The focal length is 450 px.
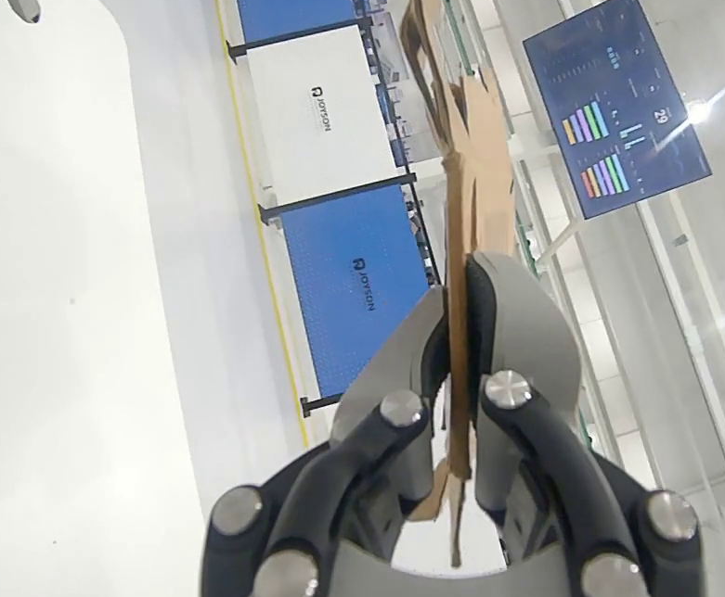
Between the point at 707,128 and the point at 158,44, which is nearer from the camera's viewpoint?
the point at 158,44

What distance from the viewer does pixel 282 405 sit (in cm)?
326.9

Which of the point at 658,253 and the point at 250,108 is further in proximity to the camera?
the point at 658,253

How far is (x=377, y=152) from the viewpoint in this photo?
3527 mm

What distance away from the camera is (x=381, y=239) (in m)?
3.393

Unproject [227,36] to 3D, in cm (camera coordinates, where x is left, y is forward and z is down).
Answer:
(114.7, 400.1, -226.1)

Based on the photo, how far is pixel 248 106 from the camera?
3.858 m

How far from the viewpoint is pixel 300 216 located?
3.536 meters

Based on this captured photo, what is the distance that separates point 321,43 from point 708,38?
156.40 inches

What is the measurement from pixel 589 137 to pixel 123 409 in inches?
170.35

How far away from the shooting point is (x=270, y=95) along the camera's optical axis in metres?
3.767

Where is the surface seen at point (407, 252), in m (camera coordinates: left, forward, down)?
(-0.367, 3.345, -0.332)

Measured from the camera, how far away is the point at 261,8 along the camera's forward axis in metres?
3.897

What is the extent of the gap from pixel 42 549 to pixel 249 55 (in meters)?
4.131

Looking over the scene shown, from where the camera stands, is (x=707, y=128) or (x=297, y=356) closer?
(x=297, y=356)

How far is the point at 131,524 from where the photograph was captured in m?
0.568

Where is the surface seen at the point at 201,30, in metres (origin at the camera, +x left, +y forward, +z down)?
(1.236, 3.616, -2.084)

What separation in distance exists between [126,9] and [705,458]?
6.930 metres

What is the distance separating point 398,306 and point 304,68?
2.140 m

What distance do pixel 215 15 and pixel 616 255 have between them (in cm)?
527.2

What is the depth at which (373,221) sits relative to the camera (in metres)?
3.422

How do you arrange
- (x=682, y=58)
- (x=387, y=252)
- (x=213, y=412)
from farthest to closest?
1. (x=682, y=58)
2. (x=387, y=252)
3. (x=213, y=412)

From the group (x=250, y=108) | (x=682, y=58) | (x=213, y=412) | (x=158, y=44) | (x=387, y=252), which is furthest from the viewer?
(x=682, y=58)
